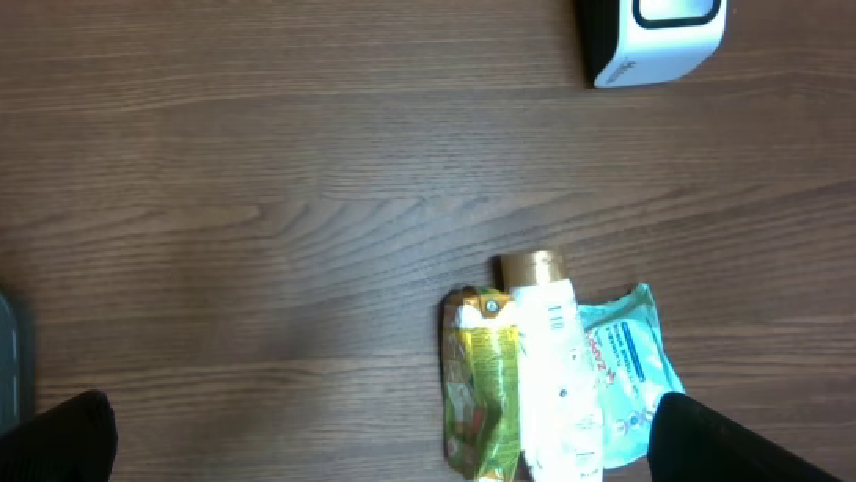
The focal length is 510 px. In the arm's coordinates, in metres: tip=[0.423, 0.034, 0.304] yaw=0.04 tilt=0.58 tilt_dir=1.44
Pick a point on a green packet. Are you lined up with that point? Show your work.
Green packet: pixel (478, 325)
Going straight down, the gripper lands at: (328, 326)
Offset right in the picture ≈ 0.104 m
Offset up in the picture ≈ 0.004 m
Picture right, in the arm's axes = (cos(yaw), sin(yaw)) = (cos(0.04), sin(0.04)) = (0.999, 0.040)
Picture up, in the arm's axes = (-sin(yaw), cos(yaw)) = (-0.040, 0.999)
Move = offset right × picture right + offset up × picture up = 0.104 × (0.999, 0.040) + 0.004 × (-0.040, 0.999) = (0.104, 0.008) m
Goal = tip + move = (0.423, 0.034) + (0.104, 0.008) = (0.527, 0.042) m
Length of the move = √(0.104² + 0.008²) = 0.104 m
Lined up (within 0.02 m)? 0.104 ≥ 0.02, so no
